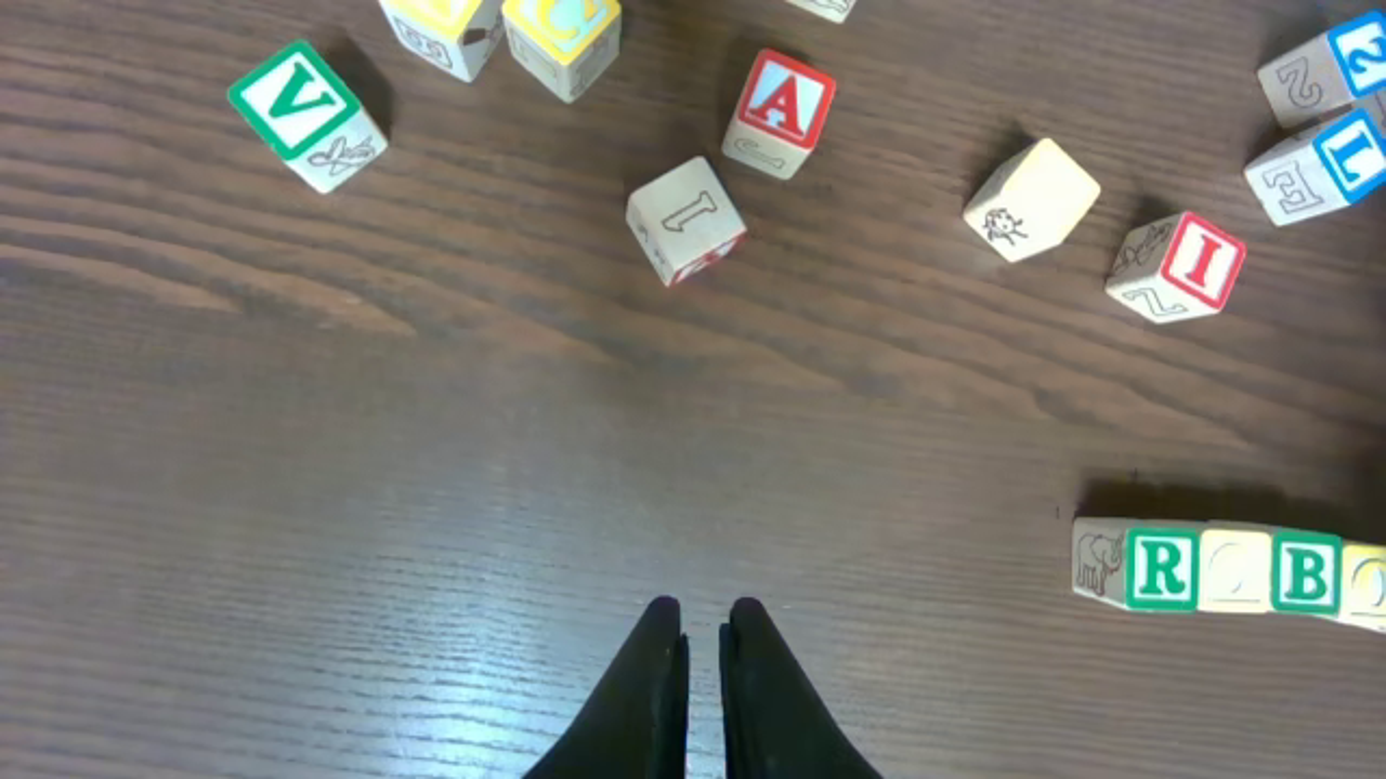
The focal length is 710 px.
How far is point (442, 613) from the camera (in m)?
0.247
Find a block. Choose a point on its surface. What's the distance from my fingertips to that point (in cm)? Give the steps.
Where the fingertips would meet: pixel (691, 638), depth ≈ 9.5 cm
Block: pixel (782, 109), depth ≈ 24.2 cm
Forward = object depth - fingertip depth = 24.2 - 9.5 = 14.7 cm
Right of the fingertips ≈ 3.0 cm
Down from the fingertips ≈ -13.1 cm
Total distance = √(forward² + right² + down²) = √(14.7² + 3.0² + (-13.1)²) = 19.9 cm
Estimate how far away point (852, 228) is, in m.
0.276
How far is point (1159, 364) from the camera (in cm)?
29.2
